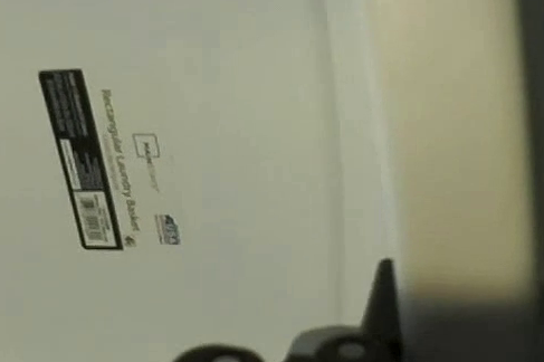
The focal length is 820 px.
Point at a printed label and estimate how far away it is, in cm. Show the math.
Pixel: (80, 160)
Endpoints: (98, 86), (138, 246)
Apparent size = sqrt((138 - 98)**2 + (246 - 86)**2) = 165 px
Real size ~ 9.0 cm
Distance from the camera = focal length * real size / apparent size = 820 * 9.0 / 165 = 44.7 cm
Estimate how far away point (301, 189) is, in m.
0.397
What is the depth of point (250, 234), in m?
0.419
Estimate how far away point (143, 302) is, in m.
0.468
